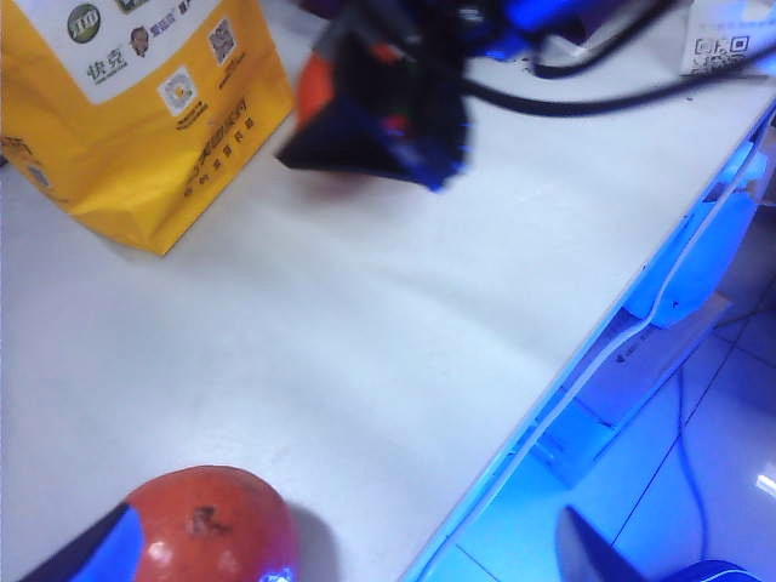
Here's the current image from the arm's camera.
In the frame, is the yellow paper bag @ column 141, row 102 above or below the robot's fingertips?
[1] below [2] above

2

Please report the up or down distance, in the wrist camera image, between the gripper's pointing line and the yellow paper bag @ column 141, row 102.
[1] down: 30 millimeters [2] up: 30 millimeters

2

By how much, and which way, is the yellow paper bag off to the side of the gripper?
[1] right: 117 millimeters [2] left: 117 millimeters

2

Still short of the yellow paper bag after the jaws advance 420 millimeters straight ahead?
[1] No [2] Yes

1

